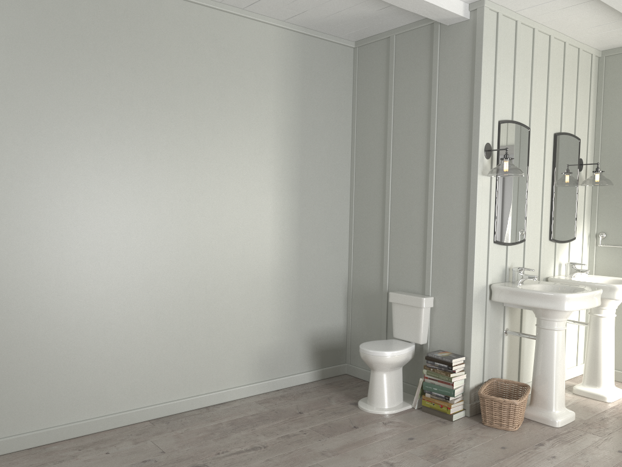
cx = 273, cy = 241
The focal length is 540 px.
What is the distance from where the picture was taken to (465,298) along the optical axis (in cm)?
367

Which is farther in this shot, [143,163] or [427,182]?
[427,182]

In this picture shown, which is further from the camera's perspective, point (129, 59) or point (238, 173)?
point (238, 173)

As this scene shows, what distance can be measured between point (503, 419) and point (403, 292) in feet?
3.59

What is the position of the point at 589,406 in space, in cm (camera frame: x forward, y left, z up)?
(391, -230, -120)

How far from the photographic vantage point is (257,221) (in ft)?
13.0

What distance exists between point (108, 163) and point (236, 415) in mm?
1838

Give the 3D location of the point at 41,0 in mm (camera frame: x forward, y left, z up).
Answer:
(2976, 1283, 1338)

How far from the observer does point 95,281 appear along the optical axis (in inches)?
128

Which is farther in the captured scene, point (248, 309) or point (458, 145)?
point (248, 309)

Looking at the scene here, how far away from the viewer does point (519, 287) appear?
3.68m

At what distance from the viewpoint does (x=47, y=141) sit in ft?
9.95

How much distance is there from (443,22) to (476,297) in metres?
1.89

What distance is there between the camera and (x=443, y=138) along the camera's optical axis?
3.78m

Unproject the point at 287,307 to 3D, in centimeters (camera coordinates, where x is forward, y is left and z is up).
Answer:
(417, -11, -51)

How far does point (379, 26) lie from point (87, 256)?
2705 millimetres

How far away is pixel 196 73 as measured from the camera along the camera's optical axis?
358 cm

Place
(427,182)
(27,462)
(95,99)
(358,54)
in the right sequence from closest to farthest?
1. (27,462)
2. (95,99)
3. (427,182)
4. (358,54)

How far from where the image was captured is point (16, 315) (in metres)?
2.99

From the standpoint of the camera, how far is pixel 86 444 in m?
3.12

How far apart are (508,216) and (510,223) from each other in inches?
2.2

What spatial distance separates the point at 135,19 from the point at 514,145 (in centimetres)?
270

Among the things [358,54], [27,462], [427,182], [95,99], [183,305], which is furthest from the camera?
[358,54]
